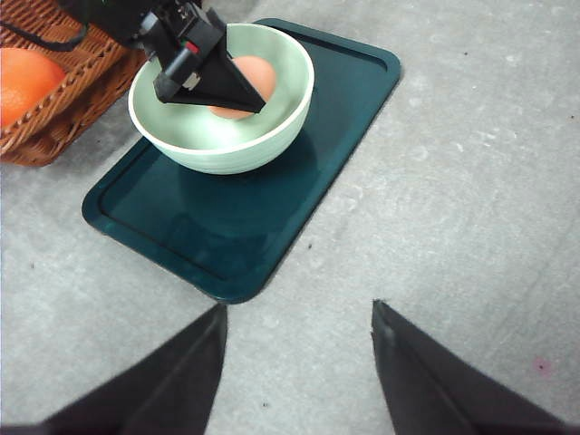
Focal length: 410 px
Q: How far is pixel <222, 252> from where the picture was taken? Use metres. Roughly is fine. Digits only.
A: 0.29
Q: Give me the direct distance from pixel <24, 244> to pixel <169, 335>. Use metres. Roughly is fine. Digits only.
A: 0.14
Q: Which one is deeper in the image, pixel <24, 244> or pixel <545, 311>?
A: pixel <24, 244>
